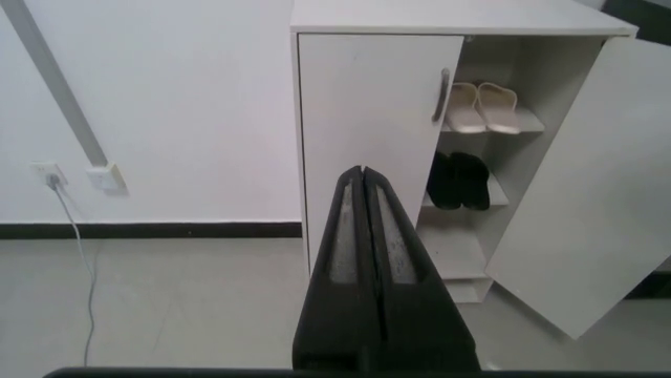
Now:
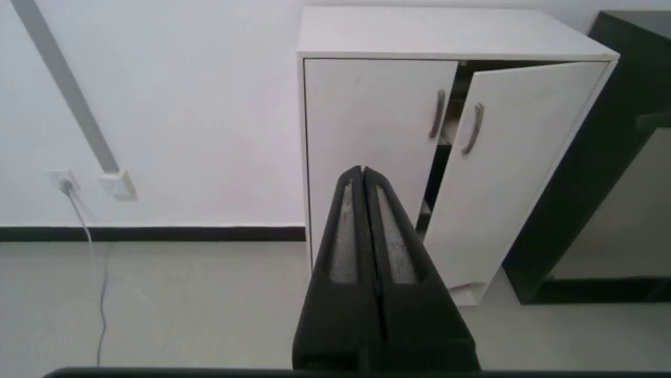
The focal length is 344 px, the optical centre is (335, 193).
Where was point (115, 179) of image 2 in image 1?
[104, 172]
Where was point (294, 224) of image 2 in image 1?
[290, 219]
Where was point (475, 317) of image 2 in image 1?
[479, 315]
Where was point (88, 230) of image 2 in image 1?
[77, 227]
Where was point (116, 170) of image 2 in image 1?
[105, 163]
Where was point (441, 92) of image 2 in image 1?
[446, 72]
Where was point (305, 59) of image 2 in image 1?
[299, 34]
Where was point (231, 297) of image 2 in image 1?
[225, 296]
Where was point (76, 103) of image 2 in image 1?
[59, 92]
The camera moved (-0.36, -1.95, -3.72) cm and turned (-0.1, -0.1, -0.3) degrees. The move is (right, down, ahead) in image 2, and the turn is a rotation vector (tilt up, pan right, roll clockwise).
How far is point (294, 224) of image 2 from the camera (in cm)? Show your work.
Same point in image 1: (290, 219)
Lens distortion: small
Without the rotation = (290, 219) rotated by (0.1, 0.1, 0.3) degrees = (290, 218)
Parallax in y = 218 - 224 = -6 px, too small to triangulate
Depth ~ 109.3 cm
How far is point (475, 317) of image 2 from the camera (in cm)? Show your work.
Same point in image 1: (479, 315)
Lens distortion: small
Without the rotation = (479, 315) rotated by (0.1, 0.1, 0.3) degrees = (479, 315)
Parallax in x = 479 - 475 = 4 px, too small to triangulate
Depth ~ 97.1 cm
